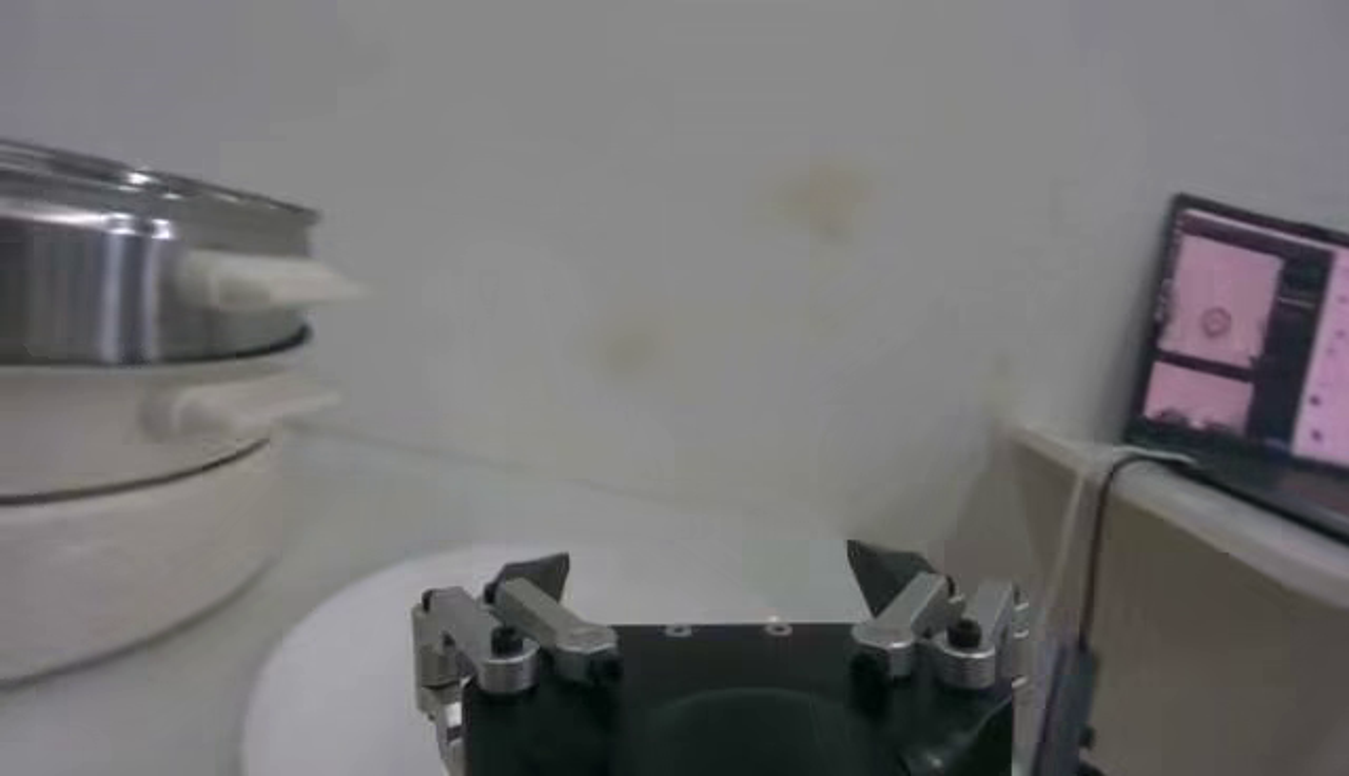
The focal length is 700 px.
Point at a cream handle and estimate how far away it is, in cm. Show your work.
Location: (226, 281)
Opposite edges: (175, 278), (360, 292)
Size in the image = sqrt((360 - 175)^2 + (292 - 278)^2) = 186 px
True size ≈ 8.5 cm
Distance from the camera = focal length * true size / size in the image = 700 * 8.5 / 186 = 32.0 cm
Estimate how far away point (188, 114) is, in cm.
65.5
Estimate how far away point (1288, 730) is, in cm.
82.7
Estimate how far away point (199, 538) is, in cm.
35.0
